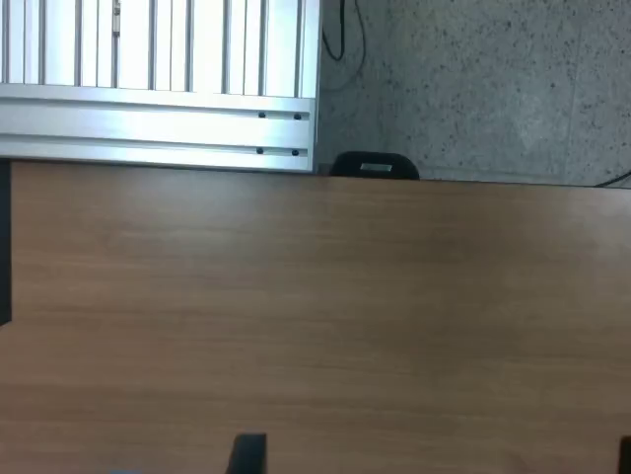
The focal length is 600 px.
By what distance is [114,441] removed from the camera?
0.58 metres

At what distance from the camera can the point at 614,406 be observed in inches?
22.85

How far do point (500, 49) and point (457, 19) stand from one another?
0.11m

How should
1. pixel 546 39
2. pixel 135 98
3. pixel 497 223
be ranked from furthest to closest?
pixel 546 39 → pixel 497 223 → pixel 135 98

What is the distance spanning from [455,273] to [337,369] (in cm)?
14.4

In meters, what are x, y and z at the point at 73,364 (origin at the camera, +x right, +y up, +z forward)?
(-0.229, -0.119, 0.577)

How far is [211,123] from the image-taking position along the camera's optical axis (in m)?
0.50

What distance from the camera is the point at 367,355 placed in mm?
575

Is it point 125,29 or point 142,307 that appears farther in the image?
point 142,307

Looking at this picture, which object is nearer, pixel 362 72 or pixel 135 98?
pixel 135 98

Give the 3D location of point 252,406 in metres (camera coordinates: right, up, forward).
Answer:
(-0.059, -0.160, 0.579)

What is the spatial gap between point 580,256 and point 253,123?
1.065 feet

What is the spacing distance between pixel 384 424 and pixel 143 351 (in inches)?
9.45

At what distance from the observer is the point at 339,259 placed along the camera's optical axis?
567 millimetres

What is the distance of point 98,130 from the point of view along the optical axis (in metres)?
0.50

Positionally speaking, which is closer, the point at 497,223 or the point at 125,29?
the point at 125,29

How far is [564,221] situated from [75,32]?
457mm

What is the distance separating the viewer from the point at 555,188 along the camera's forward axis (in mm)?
560

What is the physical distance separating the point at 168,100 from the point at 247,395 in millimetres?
282

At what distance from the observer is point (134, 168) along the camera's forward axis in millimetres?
561

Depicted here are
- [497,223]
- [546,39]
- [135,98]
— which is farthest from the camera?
[546,39]

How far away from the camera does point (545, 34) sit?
128.6 cm

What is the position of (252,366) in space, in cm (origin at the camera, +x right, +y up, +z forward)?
(-5.9, -12.2, 57.6)
